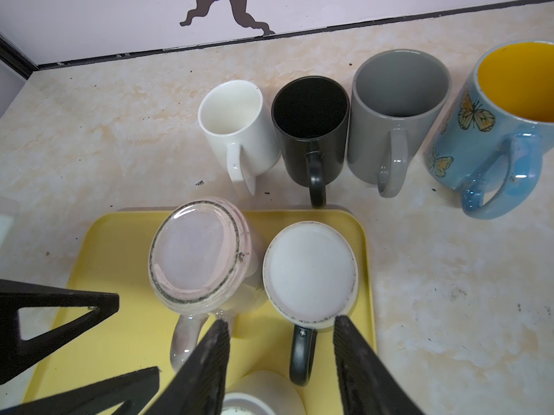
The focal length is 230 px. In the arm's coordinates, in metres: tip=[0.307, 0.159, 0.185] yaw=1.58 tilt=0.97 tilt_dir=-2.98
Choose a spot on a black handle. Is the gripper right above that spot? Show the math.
Black handle: pixel (302, 355)
Where the gripper would land: (300, 328)
Error right in the image: about -0.003 m
Error up in the image: about -0.018 m
Image right, in the arm's axes = (cos(yaw), sin(yaw)) = (cos(1.58), sin(1.58)) = (-0.009, 1.000)
Image up, in the arm's axes = (-sin(yaw), cos(yaw)) = (-1.000, -0.009)
Move = error right * image right + error up * image up = -0.003 * (-0.009, 1.000) + (-0.018) * (-1.000, -0.009) = (0.018, -0.003) m
New position = tip + move = (0.307, 0.159) + (0.018, -0.003) = (0.325, 0.156) m
Length of the move = sqrt(0.018^2 + (-0.003)^2) = 0.018 m
Lined up (within 0.02 m)? 0.018 < 0.02, so yes
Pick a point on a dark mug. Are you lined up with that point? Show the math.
Dark mug: pixel (311, 149)
Where the gripper would land: (300, 328)
Error right in the image: about 0.017 m
Error up in the image: about 0.148 m
Image right, in the arm's axes = (cos(yaw), sin(yaw)) = (cos(1.58), sin(1.58)) = (-0.009, 1.000)
Image up, in the arm's axes = (-sin(yaw), cos(yaw)) = (-1.000, -0.009)
Move = error right * image right + error up * image up = 0.017 * (-0.009, 1.000) + 0.148 * (-1.000, -0.009) = (-0.148, 0.016) m
New position = tip + move = (0.307, 0.159) + (-0.148, 0.016) = (0.159, 0.175) m
Length of the move = sqrt((-0.148)^2 + 0.016^2) = 0.149 m
Lined up (within 0.02 m)? 0.149 >= 0.02, so no
